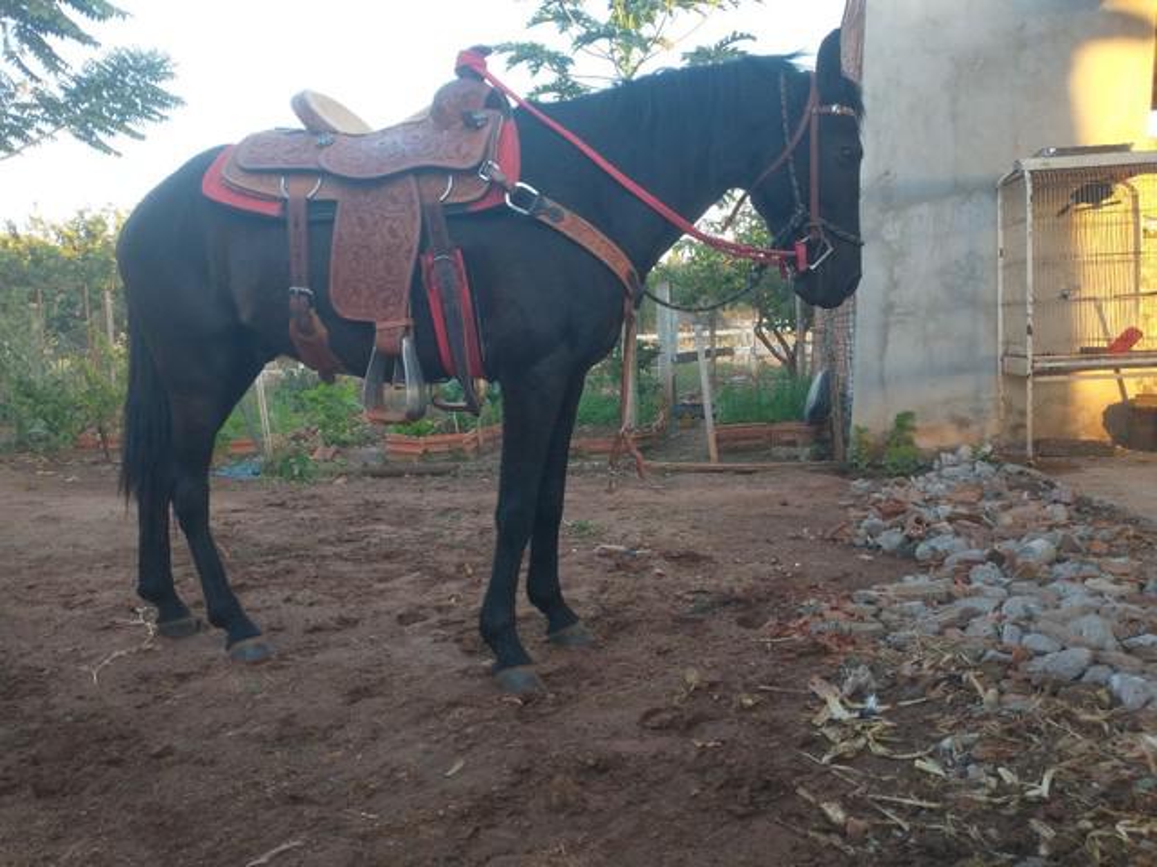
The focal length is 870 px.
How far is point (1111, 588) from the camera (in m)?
3.316
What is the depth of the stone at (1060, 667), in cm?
256.8
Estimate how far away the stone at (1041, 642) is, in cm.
272.3
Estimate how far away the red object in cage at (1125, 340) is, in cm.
685.9
